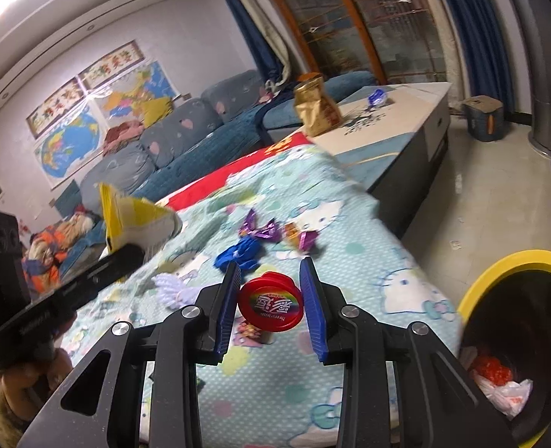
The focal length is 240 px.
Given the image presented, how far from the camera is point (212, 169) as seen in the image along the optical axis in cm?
202.0

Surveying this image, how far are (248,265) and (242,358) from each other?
0.128 meters

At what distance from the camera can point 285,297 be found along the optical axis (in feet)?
0.359

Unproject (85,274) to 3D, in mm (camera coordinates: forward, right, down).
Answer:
(110, -118, 34)

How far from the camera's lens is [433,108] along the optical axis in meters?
0.783

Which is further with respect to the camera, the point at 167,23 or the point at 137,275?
the point at 167,23

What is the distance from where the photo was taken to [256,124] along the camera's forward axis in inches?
84.64

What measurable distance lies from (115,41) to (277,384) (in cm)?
365.2

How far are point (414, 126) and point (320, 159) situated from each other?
572 millimetres

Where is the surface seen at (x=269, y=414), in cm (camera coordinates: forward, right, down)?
(15.9, -0.3, 17.1)

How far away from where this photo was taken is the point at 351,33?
1726mm

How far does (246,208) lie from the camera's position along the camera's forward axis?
42.9 cm

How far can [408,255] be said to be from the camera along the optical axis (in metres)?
0.259

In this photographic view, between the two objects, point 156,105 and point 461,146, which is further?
point 156,105

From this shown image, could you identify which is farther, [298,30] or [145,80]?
[145,80]

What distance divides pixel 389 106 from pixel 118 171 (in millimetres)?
2592

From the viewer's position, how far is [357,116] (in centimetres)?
103.1

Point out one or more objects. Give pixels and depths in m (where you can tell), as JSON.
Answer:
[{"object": "small stool", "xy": [483, 116]}, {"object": "low table", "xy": [393, 122], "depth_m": 0.818}, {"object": "round red container", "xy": [270, 301], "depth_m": 0.109}, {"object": "blue wrapper", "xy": [378, 97], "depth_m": 0.991}, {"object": "gold bag", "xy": [315, 105], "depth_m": 0.949}]
